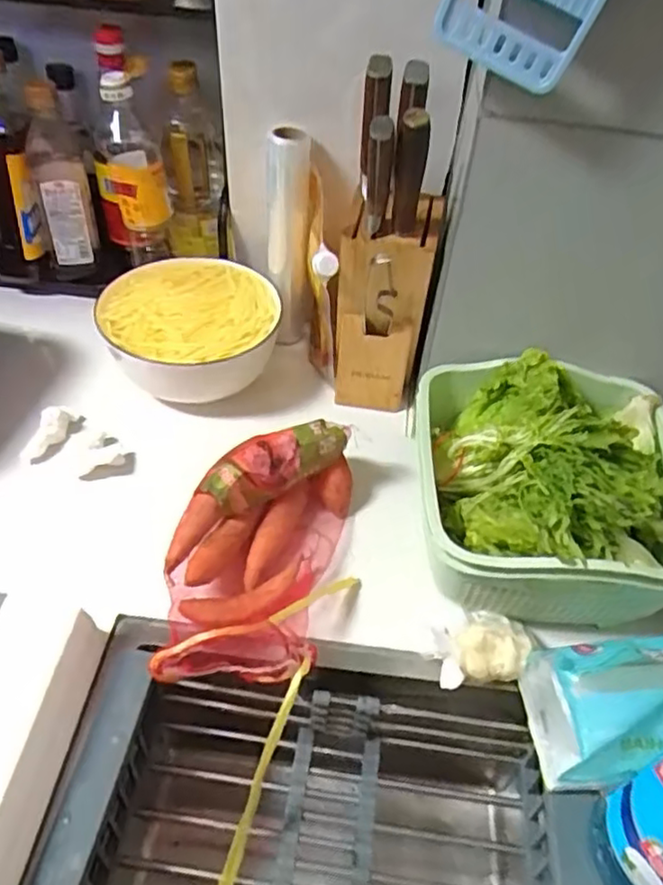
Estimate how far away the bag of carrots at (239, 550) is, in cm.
59.1
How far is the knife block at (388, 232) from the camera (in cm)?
67.8
